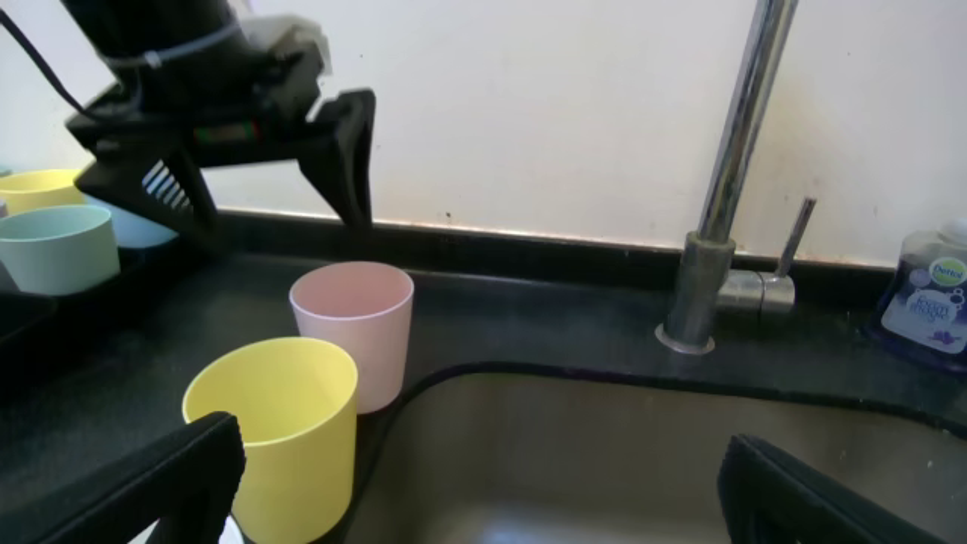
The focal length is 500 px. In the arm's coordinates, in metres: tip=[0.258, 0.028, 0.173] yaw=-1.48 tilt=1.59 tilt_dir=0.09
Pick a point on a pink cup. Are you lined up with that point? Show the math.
Pink cup: at (355, 324)
Going straight down, the gripper lands: below the picture
Error right in the picture ≈ -0.075 m
Error up in the picture ≈ 0.167 m
Picture right, in the arm's axes = (cos(yaw), sin(yaw)) = (cos(-1.48), sin(-1.48)) = (0.091, -0.996)
Picture up, in the arm's axes = (-sin(yaw), cos(yaw)) = (0.996, 0.091)
Move = error right × picture right + error up × picture up = -0.075 × (0.091, -0.996) + 0.167 × (0.996, 0.091) = (0.160, 0.090) m
Target = tip + move = (0.258, 0.028) + (0.160, 0.090) = (0.418, 0.118) m
Length of the move = √(0.160² + 0.090²) = 0.184 m
Lined up (within 0.02 m)? 0.184 ≥ 0.02, so no
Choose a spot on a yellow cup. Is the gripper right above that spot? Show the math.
Yellow cup: at (280, 423)
Going straight down, the gripper lands: below the picture
Error right in the picture ≈ -0.110 m
Error up in the picture ≈ 0.125 m
Picture right, in the arm's axes = (cos(yaw), sin(yaw)) = (cos(-1.48), sin(-1.48)) = (0.091, -0.996)
Picture up, in the arm's axes = (-sin(yaw), cos(yaw)) = (0.996, 0.091)
Move = error right × picture right + error up × picture up = -0.110 × (0.091, -0.996) + 0.125 × (0.996, 0.091) = (0.114, 0.121) m
Target = tip + move = (0.258, 0.028) + (0.114, 0.121) = (0.372, 0.149) m
Length of the move = √(0.114² + 0.121²) = 0.166 m
Lined up (within 0.02 m)? 0.166 ≥ 0.02, so no
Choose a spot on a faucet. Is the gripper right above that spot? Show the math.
Faucet: at (726, 227)
Going straight down, the gripper lands: below the picture
Error right in the picture ≈ 0.177 m
Error up in the picture ≈ 0.276 m
Picture right, in the arm's axes = (cos(yaw), sin(yaw)) = (cos(-1.48), sin(-1.48)) = (0.091, -0.996)
Picture up, in the arm's axes = (-sin(yaw), cos(yaw)) = (0.996, 0.091)
Move = error right × picture right + error up × picture up = 0.177 × (0.091, -0.996) + 0.276 × (0.996, 0.091) = (0.291, -0.151) m
Target = tip + move = (0.258, 0.028) + (0.291, -0.151) = (0.549, -0.123) m
Length of the move = √(0.291² + (-0.151)²) = 0.328 m
Lined up (within 0.02 m)? 0.328 ≥ 0.02, so no
